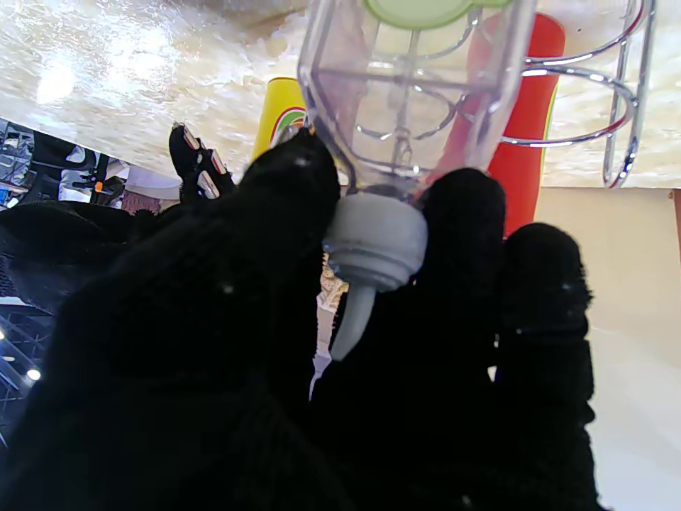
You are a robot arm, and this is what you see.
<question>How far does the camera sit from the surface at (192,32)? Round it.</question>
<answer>Around 27 centimeters.</answer>
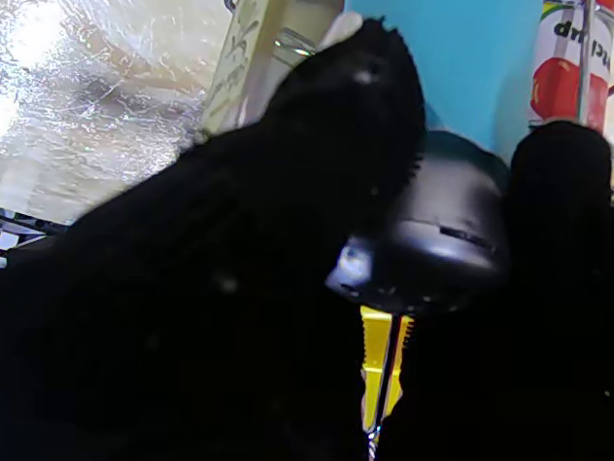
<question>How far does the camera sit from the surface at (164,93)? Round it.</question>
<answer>Around 34 centimeters.</answer>
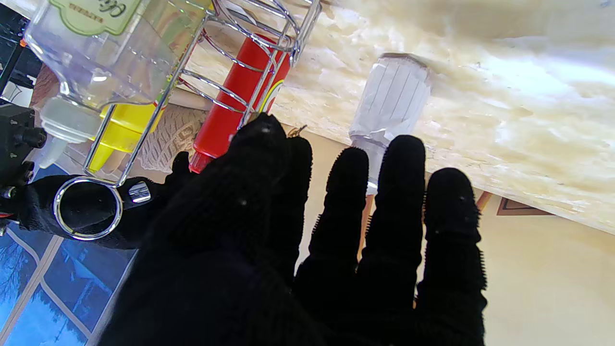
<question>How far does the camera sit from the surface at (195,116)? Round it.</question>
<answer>Around 61 centimeters.</answer>
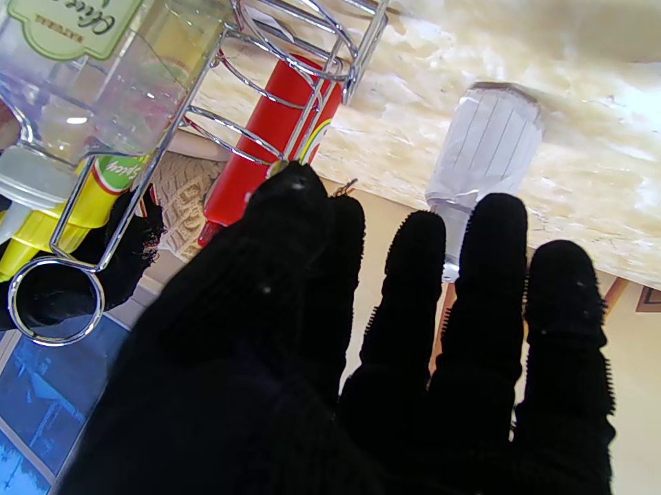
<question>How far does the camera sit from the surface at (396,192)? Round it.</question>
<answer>Around 42 centimeters.</answer>
